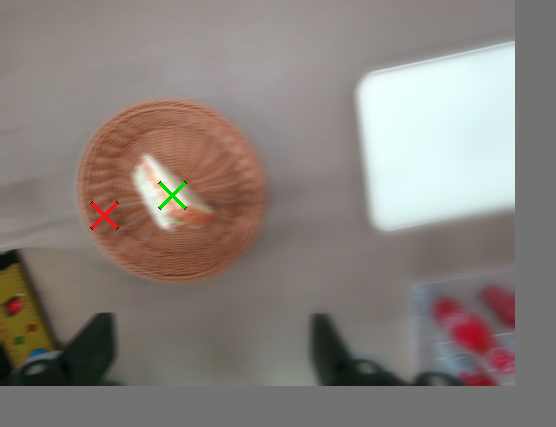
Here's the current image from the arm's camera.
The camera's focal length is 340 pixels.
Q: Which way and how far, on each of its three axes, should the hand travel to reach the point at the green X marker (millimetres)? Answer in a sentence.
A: It's 81 millimetres left, 24 millimetres up and 308 millimetres forward.
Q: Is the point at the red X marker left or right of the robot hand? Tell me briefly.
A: Left!
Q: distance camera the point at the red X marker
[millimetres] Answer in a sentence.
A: The camera is 551 millimetres from the point at the red X marker.
